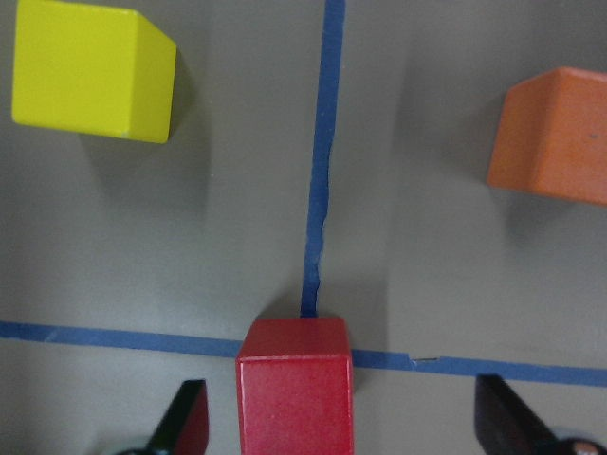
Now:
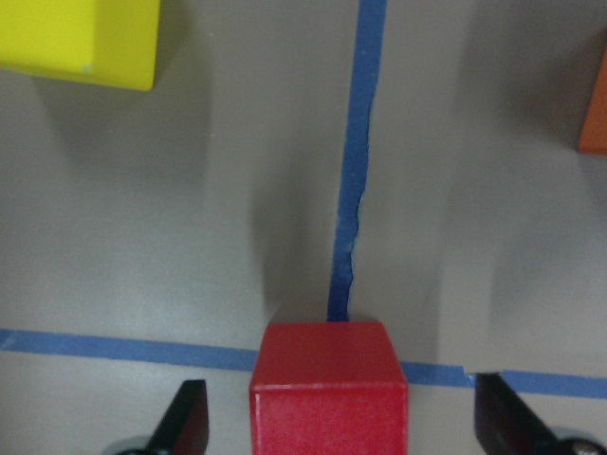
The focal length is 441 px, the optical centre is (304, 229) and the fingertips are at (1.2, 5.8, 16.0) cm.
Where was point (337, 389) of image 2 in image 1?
[299, 359]
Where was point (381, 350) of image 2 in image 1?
[337, 335]
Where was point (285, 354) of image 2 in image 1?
[265, 338]
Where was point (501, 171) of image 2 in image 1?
[429, 200]
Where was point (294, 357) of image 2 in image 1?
[271, 340]
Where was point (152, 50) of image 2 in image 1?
[167, 114]
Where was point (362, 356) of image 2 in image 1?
[322, 339]
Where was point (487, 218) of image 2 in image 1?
[421, 237]
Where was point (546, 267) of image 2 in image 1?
[469, 274]
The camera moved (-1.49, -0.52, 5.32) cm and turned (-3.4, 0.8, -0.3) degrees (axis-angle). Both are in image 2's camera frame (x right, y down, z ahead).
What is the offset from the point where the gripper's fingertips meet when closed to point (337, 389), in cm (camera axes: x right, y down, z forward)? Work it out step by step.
Same point in image 1: (299, 359)
Lens distortion: small
Corrected for the turn = (299, 359) rotated by (3.4, -0.8, 0.3) degrees = (292, 331)
Shift in y = 331 - 389 = -58 px
Pixels from centre = 331 - 229 = 102 px
Depth = (focal length × move down - pixels from centre × move ahead) / shift = (441 × (-0.52) - 102 × 5.32) / (-58) = (-229.32 - 542.64) / (-58) = -771.96 / (-58) = 13.3 cm
Right of the camera = (x - centre x) × depth / focal length = (337 - 304) × 13.3 / 441 = 1.0 cm
Down from the camera = (y - centre y) × depth / focal length = (389 - 229) × 13.3 / 441 = 4.8 cm
From the fingertips = (right, down, depth) - fingertips = (1.0, 4.8, 13.3) - (1.2, 5.8, 16.0) = (-0.2, -1.0, -2.7) cm
Between the fingers? maybe
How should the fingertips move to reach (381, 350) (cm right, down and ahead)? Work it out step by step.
Same point in image 1: (337, 335)
Lens distortion: small
Corrected for the turn = (337, 335) rotated by (3.4, -0.8, 0.3) degrees = (330, 308)
Shift in x = 330 - 381 = -51 px
Pixels from centre = 330 - 304 = 26 px
Depth = (focal length × move right - pixels from centre × move ahead) / shift = (441 × (-1.49) - 26 × 5.32) / (-51) = (-657.09 - 138.32) / (-51) = -795.41 / (-51) = 15.6 cm
Right of the camera = (x - centre x) × depth / focal length = (381 - 304) × 15.6 / 441 = 2.7 cm
Down from the camera = (y - centre y) × depth / focal length = (350 - 229) × 15.6 / 441 = 4.3 cm
From the fingertips = (right, down, depth) - fingertips = (2.7, 4.3, 15.6) - (1.2, 5.8, 16.0) = (1.5, -1.5, -0.4) cm
Between the fingers? maybe
